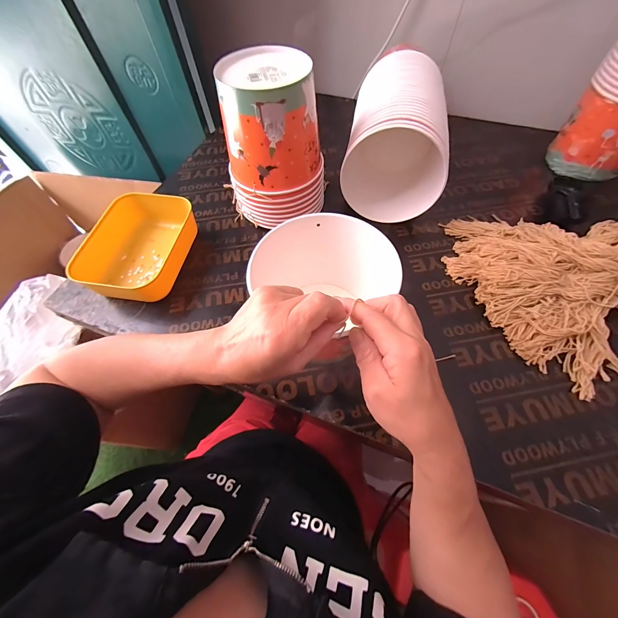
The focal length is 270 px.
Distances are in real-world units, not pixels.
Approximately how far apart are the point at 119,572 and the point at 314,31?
44.51 inches

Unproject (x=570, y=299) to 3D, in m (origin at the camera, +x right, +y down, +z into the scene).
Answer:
(0.368, -0.014, 0.380)

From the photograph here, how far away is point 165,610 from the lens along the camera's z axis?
6.10 inches

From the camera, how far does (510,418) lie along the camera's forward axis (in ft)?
1.113

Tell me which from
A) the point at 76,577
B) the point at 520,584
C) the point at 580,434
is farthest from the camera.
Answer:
the point at 520,584

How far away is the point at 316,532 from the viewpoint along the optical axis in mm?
250

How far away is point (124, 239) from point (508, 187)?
754mm

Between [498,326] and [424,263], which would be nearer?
[498,326]

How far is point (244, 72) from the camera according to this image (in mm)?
364

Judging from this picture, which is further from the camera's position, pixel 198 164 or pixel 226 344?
pixel 198 164

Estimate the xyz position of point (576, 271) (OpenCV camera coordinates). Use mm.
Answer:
(385, -54, 389)

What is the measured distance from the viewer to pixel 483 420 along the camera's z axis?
0.340 meters

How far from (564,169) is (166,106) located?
2.897 feet

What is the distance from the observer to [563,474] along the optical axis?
30.6cm

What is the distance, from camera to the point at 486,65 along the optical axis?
0.621 metres

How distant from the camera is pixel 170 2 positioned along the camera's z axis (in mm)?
493

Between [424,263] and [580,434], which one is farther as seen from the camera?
[424,263]

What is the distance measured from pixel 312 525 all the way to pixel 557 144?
81.1cm

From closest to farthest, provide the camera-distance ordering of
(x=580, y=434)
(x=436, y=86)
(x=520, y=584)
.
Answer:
(x=580, y=434), (x=436, y=86), (x=520, y=584)

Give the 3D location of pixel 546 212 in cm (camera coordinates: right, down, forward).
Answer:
(44.8, -18.2, 50.9)

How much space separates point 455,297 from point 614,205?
0.405 meters

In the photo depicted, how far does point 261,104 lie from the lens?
1.115ft

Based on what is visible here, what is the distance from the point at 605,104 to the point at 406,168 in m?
0.343
